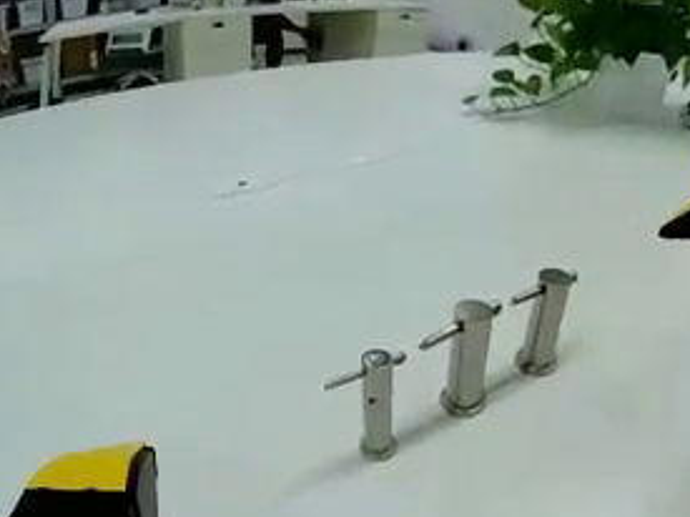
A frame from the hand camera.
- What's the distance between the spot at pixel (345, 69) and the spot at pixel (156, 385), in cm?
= 93.5
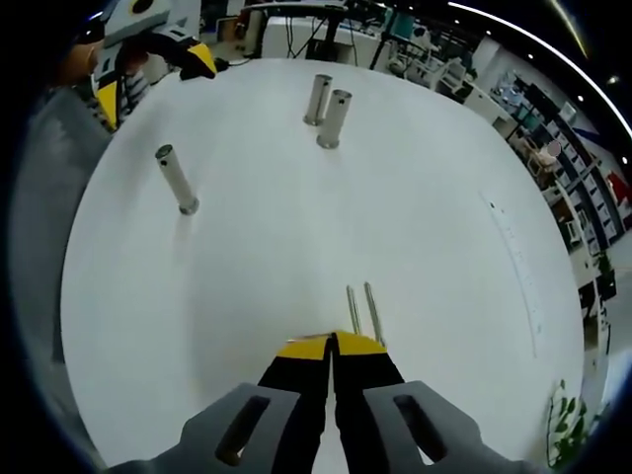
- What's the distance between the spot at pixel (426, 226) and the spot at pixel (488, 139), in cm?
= 55.3
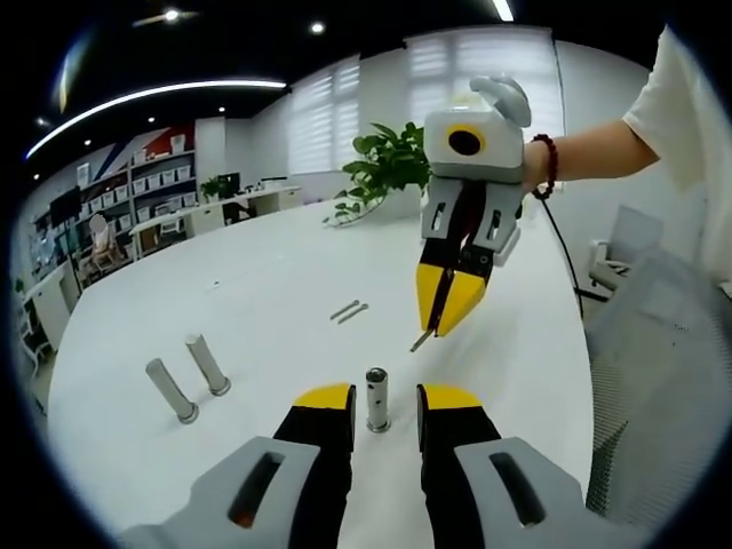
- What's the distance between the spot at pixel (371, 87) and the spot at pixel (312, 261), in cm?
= 304.6
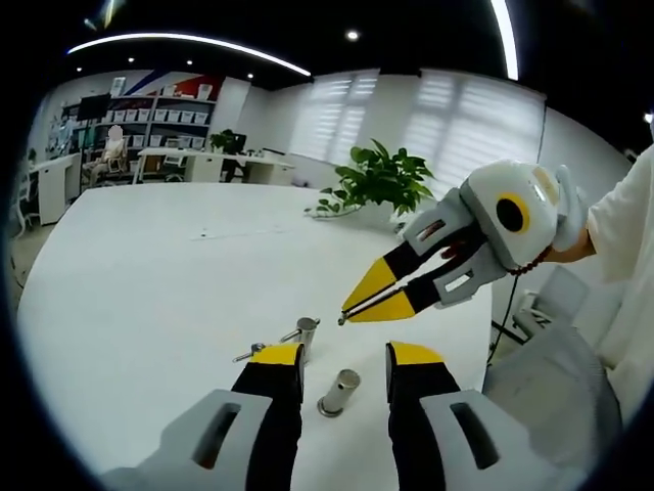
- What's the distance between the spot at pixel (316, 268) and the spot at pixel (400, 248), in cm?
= 30.8
